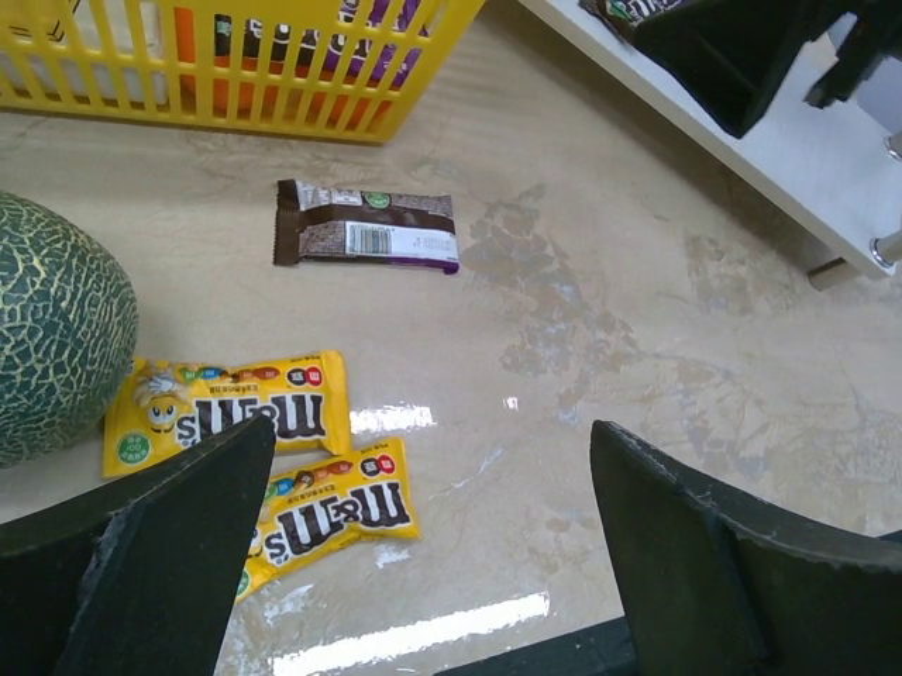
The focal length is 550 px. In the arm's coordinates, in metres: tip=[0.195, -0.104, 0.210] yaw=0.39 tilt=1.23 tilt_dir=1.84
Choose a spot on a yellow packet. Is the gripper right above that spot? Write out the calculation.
Yellow packet: at (327, 506)
Spot straight below the gripper: (334, 493)
Gap right in the picture: about -0.004 m
Gap up in the picture: about -0.006 m
Picture right, in the arm's axes = (cos(yaw), sin(yaw)) = (cos(0.39), sin(0.39)) = (0.925, 0.380)
Picture up, in the arm's axes = (-sin(yaw), cos(yaw)) = (-0.380, 0.925)
Move = gap right * picture right + gap up * picture up = -0.004 * (0.925, 0.380) + (-0.006) * (-0.380, 0.925) = (-0.001, -0.007) m
Target = tip + move = (0.195, -0.104) + (-0.001, -0.007) = (0.194, -0.111) m
Distance to move = sqrt((-0.001)^2 + (-0.007)^2) = 0.007 m
Lined up (within 0.02 m)? 0.007 < 0.02, so yes
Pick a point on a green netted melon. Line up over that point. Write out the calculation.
Green netted melon: at (66, 296)
Spot straight below the gripper: (334, 493)
Gap right in the picture: about -0.120 m
Gap up in the picture: about 0.062 m
Picture right, in the arm's axes = (cos(yaw), sin(yaw)) = (cos(0.39), sin(0.39)) = (0.925, 0.380)
Picture up, in the arm's axes = (-sin(yaw), cos(yaw)) = (-0.380, 0.925)
Move = gap right * picture right + gap up * picture up = -0.120 * (0.925, 0.380) + 0.062 * (-0.380, 0.925) = (-0.135, 0.012) m
Target = tip + move = (0.195, -0.104) + (-0.135, 0.012) = (0.060, -0.092) m
Distance to move = sqrt((-0.135)^2 + 0.012^2) = 0.136 m
Lined up already (within 0.02 m)? 0.136 >= 0.02, so no
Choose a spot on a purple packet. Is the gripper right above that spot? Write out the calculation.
Purple packet: at (312, 38)
Spot straight below the gripper: (334, 493)
Gap right in the picture: about -0.044 m
Gap up in the picture: about 0.238 m
Picture right, in the arm's axes = (cos(yaw), sin(yaw)) = (cos(0.39), sin(0.39)) = (0.925, 0.380)
Picture up, in the arm's axes = (-sin(yaw), cos(yaw)) = (-0.380, 0.925)
Move = gap right * picture right + gap up * picture up = -0.044 * (0.925, 0.380) + 0.238 * (-0.380, 0.925) = (-0.131, 0.203) m
Target = tip + move = (0.195, -0.104) + (-0.131, 0.203) = (0.064, 0.099) m
Distance to move = sqrt((-0.131)^2 + 0.203^2) = 0.242 m
Lined up (within 0.02 m)? 0.242 >= 0.02, so no
